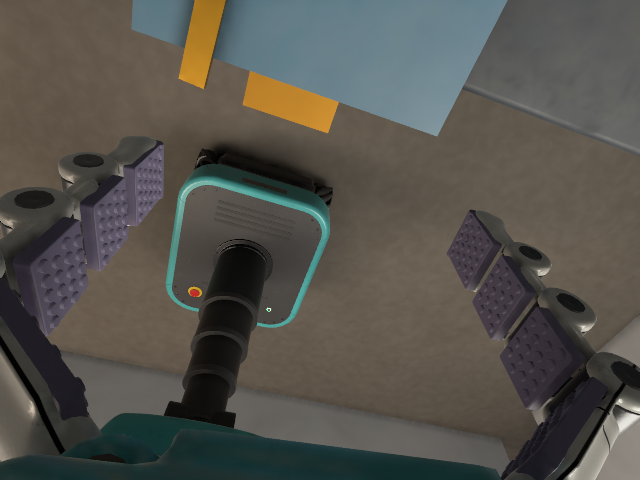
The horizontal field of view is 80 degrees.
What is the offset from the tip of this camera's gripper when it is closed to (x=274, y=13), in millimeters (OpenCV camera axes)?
(-33, -154, 136)

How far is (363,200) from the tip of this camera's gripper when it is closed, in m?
1.269

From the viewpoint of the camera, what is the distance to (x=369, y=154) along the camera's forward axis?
1.302 metres

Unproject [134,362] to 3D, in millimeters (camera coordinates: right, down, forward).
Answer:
(-929, 613, 1916)

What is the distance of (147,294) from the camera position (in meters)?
1.661

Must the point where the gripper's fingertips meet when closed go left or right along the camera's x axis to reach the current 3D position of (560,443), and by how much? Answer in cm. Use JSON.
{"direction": "right", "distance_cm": 4.5}

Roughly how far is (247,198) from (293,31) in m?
0.861

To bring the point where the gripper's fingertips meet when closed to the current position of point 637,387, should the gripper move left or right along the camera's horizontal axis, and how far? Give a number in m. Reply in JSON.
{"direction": "right", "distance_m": 0.072}

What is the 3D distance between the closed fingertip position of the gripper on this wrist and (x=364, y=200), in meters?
1.269

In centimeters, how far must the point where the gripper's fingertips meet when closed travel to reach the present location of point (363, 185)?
124.1

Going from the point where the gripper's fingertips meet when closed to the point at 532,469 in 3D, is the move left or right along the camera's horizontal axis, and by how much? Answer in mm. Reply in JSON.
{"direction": "right", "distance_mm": 39}

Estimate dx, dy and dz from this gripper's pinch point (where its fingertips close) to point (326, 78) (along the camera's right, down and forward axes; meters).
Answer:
(0.006, -0.116, 0.161)

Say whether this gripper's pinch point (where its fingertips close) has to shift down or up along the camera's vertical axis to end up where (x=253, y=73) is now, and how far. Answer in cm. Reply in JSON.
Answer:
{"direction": "up", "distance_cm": 11.9}

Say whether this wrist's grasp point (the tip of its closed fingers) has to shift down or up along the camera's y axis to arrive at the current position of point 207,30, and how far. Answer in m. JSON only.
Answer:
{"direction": "up", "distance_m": 0.140}

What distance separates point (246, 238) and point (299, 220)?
182 mm

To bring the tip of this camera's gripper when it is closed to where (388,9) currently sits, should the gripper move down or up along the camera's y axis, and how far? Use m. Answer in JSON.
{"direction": "up", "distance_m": 0.156}

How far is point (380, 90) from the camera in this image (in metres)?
0.315

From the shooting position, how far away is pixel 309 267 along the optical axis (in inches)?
50.12

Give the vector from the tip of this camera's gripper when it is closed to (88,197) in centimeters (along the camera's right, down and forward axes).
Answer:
(-5.8, 0.4, -5.1)

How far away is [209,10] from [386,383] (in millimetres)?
2005
